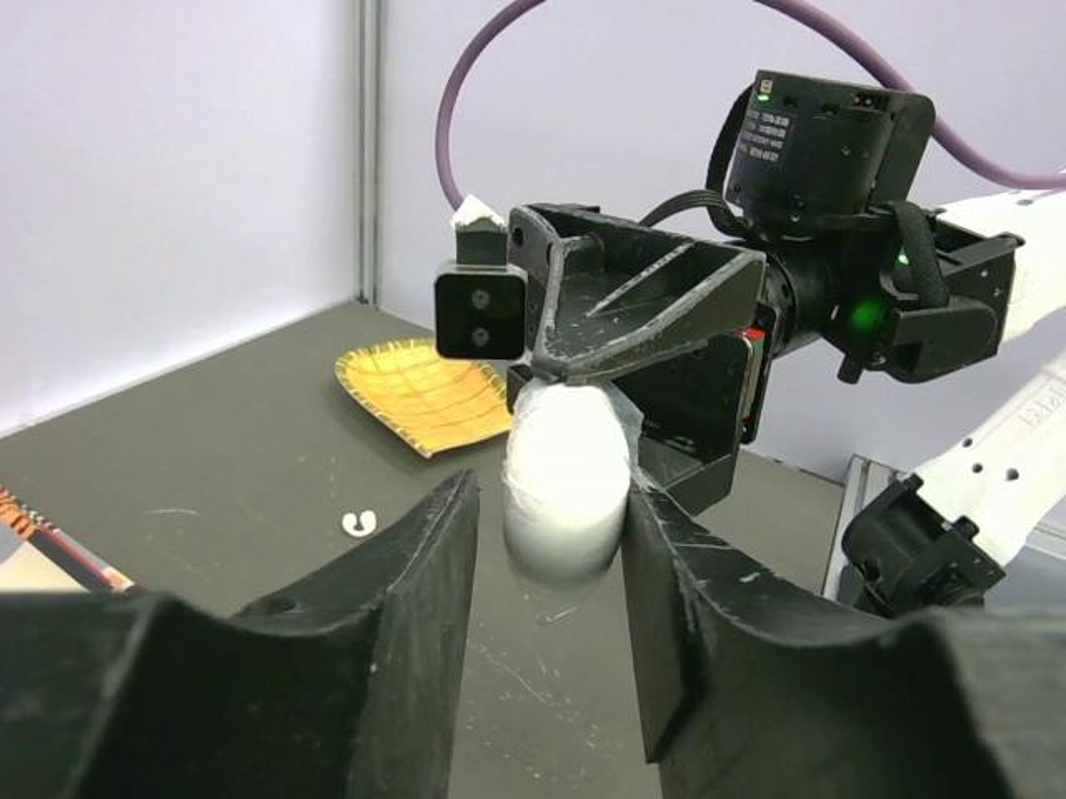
<question>longest dimension the case
In mm, please. Answer in a sentence.</question>
<answer>Based on the photo, the length of the case is estimated at 46 millimetres.</answer>
<question>How wide should I open the fingers to get around the case (mm)? Answer in a sentence.</question>
<answer>The width across the case works out to 24 millimetres.</answer>
<question>How far away from the viewer does the case sit (mm)? Answer in a sentence.</question>
<answer>The case has a depth from the camera of 126 millimetres.</answer>
